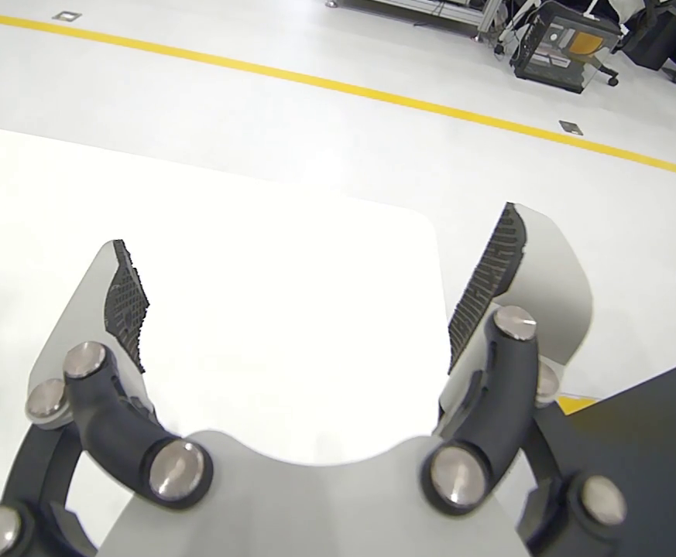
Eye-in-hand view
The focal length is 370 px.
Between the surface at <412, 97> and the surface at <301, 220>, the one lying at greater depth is the surface at <412, 97>.
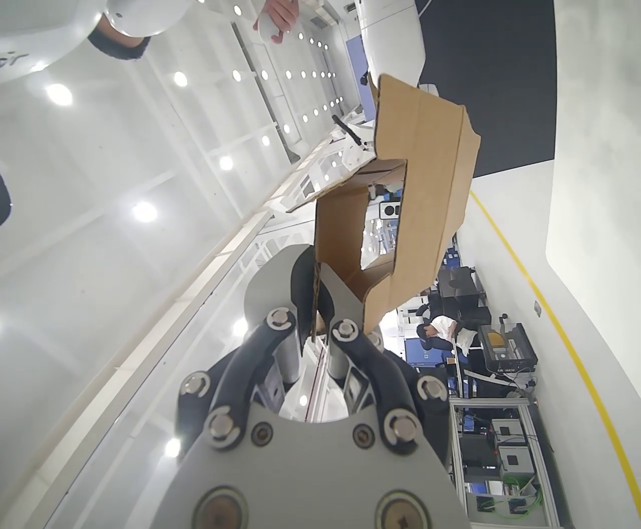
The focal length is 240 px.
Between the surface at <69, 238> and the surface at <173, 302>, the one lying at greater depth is the surface at <173, 302>.
